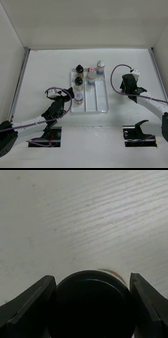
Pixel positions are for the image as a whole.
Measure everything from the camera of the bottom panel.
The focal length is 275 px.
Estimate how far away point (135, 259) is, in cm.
22.8
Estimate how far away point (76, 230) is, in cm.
23.1
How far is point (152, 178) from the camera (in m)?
0.232
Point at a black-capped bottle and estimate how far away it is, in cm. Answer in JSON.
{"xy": [91, 320], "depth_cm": 12.0}
